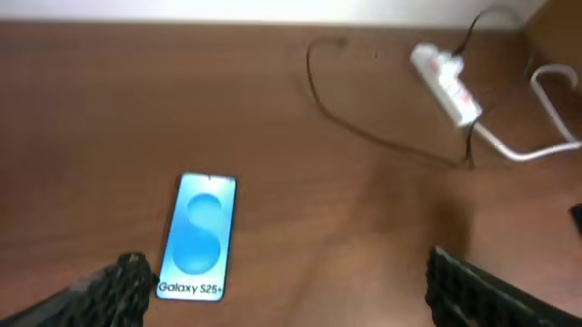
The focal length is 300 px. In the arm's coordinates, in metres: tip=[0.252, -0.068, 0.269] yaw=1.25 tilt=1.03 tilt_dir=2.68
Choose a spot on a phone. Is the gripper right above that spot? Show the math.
Phone: at (193, 273)
Where the gripper would land: (234, 323)
Gap right in the image: about -0.052 m
Gap up in the image: about 0.050 m
Image right, in the arm's axes = (cos(yaw), sin(yaw)) = (cos(1.25), sin(1.25)) = (0.315, 0.949)
Image up, in the arm's axes = (-sin(yaw), cos(yaw)) = (-0.949, 0.315)
Move = gap right * image right + gap up * image up = -0.052 * (0.315, 0.949) + 0.050 * (-0.949, 0.315) = (-0.064, -0.034) m
Target = tip + move = (0.252, -0.068) + (-0.064, -0.034) = (0.188, -0.102) m
Length of the move = sqrt((-0.064)^2 + (-0.034)^2) = 0.072 m
Lined up (within 0.02 m)? 0.072 >= 0.02, so no
